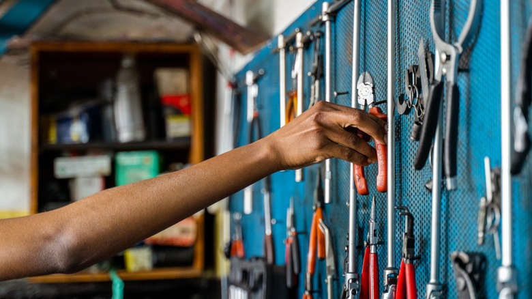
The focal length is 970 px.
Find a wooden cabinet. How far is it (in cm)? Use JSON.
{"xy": [86, 76], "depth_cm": 335.7}
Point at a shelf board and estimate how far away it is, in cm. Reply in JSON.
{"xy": [122, 274], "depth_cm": 307.6}
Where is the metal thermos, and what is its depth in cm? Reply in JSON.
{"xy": [128, 102], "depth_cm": 313.2}
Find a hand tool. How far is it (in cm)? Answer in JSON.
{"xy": [252, 126], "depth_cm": 255.8}
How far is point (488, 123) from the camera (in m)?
1.673
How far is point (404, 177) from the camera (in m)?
1.840
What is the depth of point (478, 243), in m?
1.684
